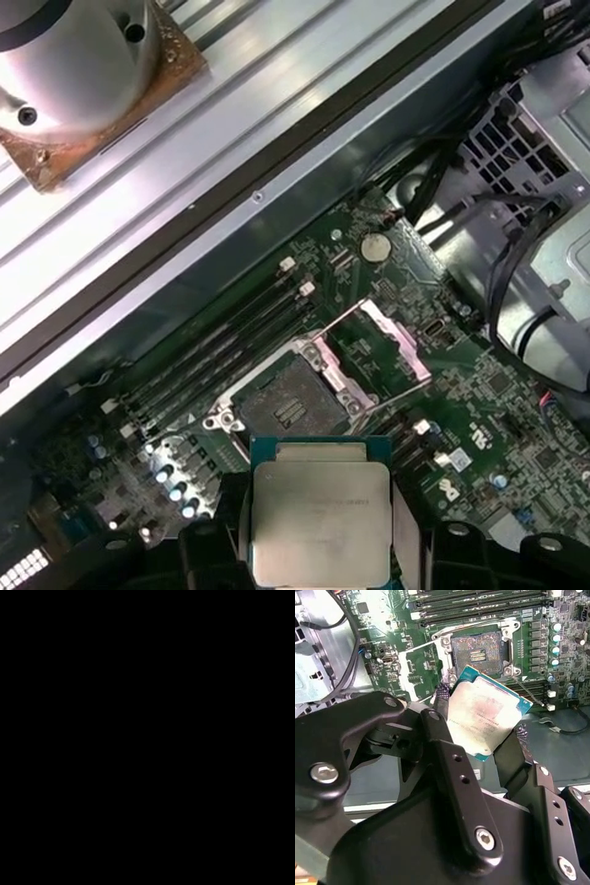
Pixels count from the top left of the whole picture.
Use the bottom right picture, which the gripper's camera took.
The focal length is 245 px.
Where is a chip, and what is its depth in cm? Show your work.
Position in the image: (484, 716)
Edge pixels: (450, 697), (509, 733)
Span in the image = √((509 − 450)² + (733 − 697)²) = 69 px
Actual span ≈ 4.2 cm
Depth = focal length × actual span / span in the image = 245 × 4.2 / 69 = 14.9 cm
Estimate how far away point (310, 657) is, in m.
0.222
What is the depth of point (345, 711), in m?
0.085
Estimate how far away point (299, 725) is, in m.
0.070
